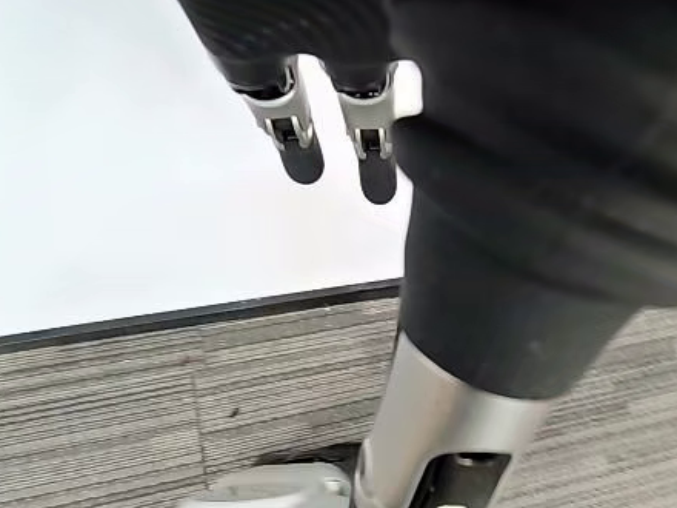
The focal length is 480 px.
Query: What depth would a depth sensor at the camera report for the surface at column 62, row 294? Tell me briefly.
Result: 49.4 cm.
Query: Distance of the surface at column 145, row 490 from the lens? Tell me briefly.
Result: About 49.1 cm from the camera.
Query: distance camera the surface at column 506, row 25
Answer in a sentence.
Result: It's 4.5 cm away.
